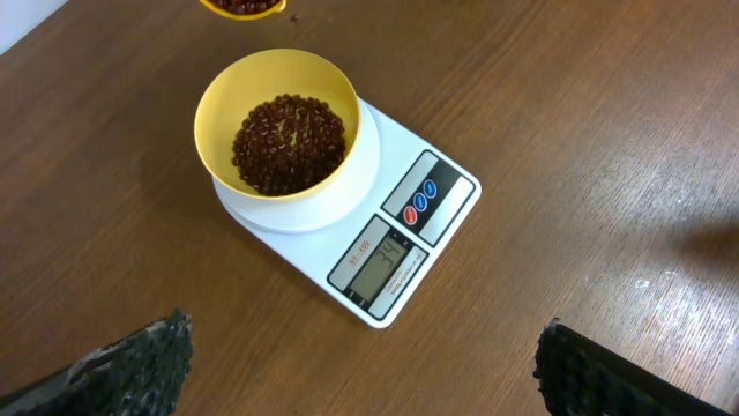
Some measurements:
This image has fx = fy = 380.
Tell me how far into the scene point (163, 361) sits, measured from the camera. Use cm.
The depth is 8.3 centimetres.

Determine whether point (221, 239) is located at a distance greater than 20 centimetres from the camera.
Yep

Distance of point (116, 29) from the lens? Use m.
Approximately 0.400 metres.

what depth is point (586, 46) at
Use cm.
I'd estimate 38.4 centimetres.

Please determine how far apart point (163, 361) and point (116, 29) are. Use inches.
17.8 inches or so.

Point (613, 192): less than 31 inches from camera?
Yep

